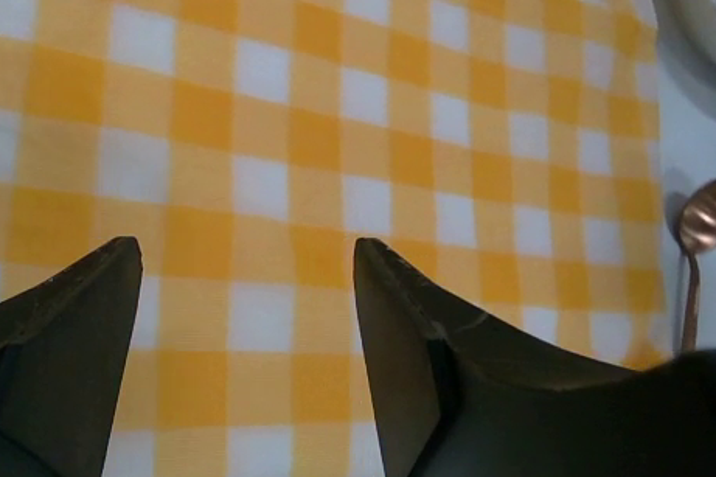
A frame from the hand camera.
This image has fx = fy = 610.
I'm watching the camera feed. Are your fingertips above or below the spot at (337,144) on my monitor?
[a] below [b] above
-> [a] below
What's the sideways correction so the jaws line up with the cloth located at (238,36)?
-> 1.0 centimeters to the left.
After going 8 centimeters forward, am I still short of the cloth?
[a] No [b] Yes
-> [b] Yes
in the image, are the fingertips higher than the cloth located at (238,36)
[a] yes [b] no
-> [b] no
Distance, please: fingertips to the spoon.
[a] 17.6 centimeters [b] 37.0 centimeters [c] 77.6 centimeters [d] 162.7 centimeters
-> [b] 37.0 centimeters
